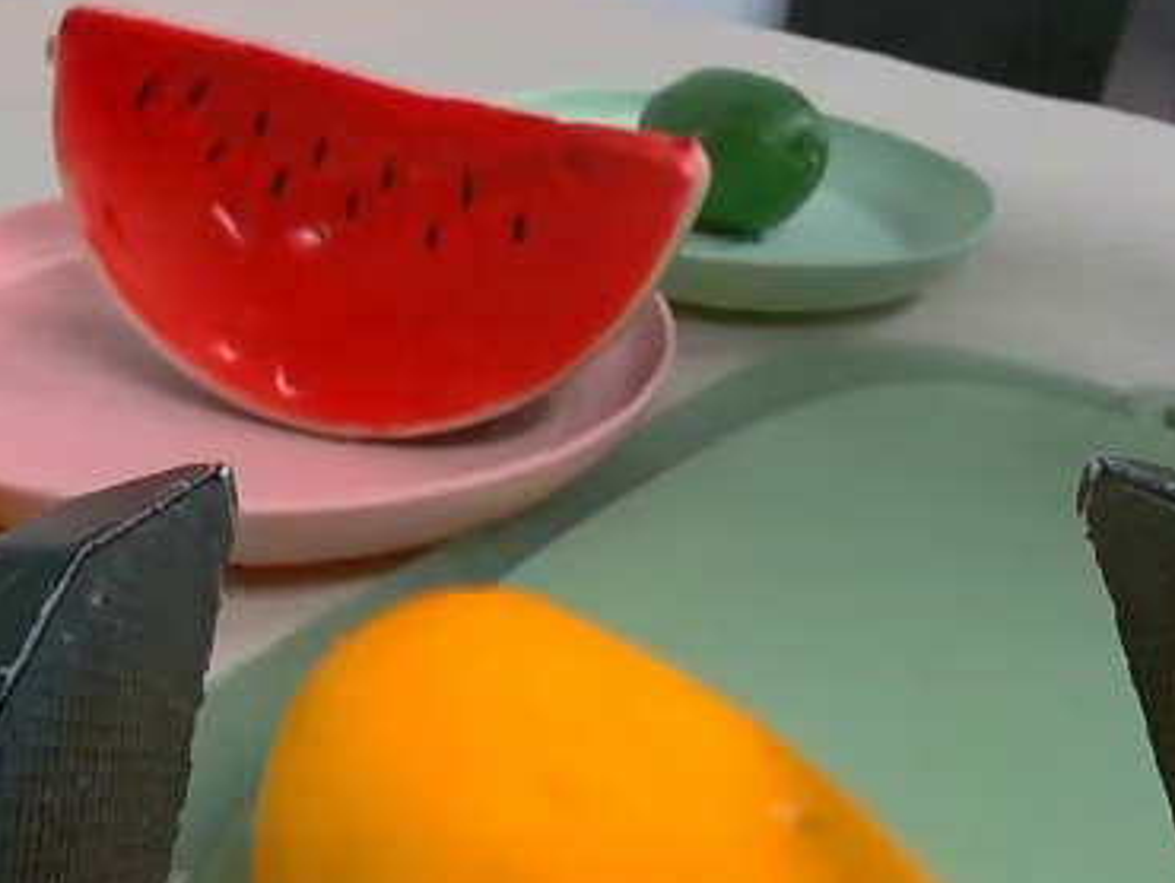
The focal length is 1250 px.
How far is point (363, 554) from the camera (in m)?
0.24
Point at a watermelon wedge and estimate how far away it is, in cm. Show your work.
Pixel: (369, 262)
Edges: (65, 188), (629, 314)
Apparent span = sqrt((629 - 65)**2 + (314 - 188)**2) = 578 px
Physical span ~ 13.1 cm
Distance = focal length * physical span / apparent span = 1250 * 13.1 / 578 = 28.3 cm
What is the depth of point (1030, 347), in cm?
37.2
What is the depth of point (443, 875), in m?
0.12
